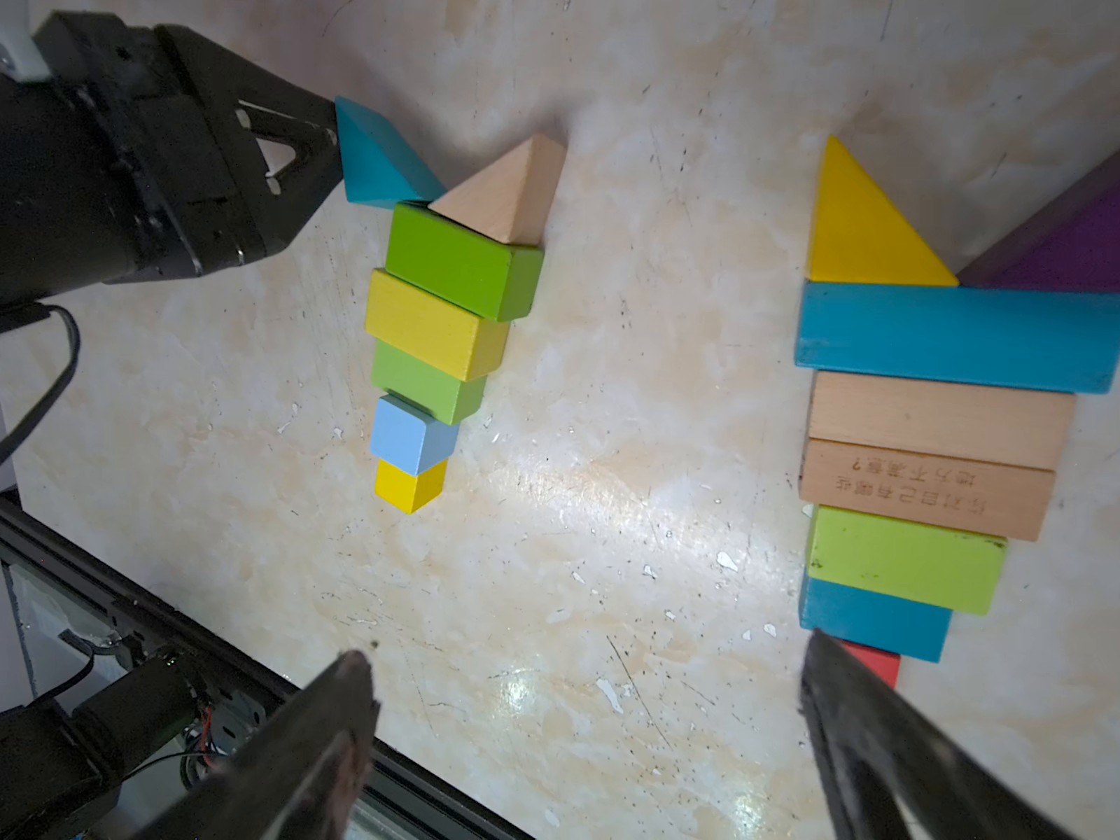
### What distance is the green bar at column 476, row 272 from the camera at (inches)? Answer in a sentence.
The green bar at column 476, row 272 appears at a camera distance of 7.8 inches.

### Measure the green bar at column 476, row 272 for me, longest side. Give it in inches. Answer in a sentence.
Judging from the image, the green bar at column 476, row 272 is about 2.6 inches long.

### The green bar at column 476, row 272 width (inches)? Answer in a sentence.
Edge to edge, the green bar at column 476, row 272 spans 1.2 inches.

